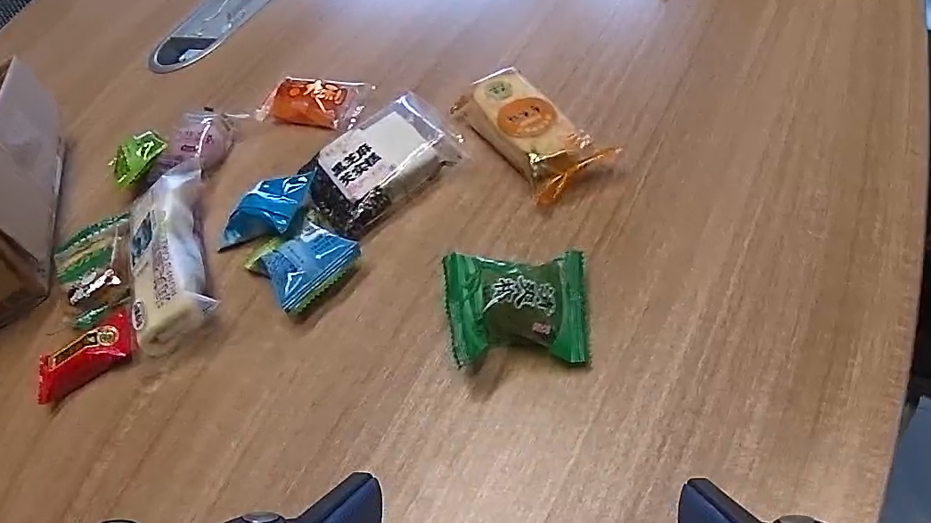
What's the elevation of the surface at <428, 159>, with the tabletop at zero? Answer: Its height is 1.6 cm.
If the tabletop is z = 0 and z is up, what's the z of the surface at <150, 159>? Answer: It's 2.1 cm up.
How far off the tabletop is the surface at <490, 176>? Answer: Its height is 0.0 cm.
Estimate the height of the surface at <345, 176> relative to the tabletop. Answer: Its height is 1.9 cm.
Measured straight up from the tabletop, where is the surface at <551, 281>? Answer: Its height is 2.3 cm.
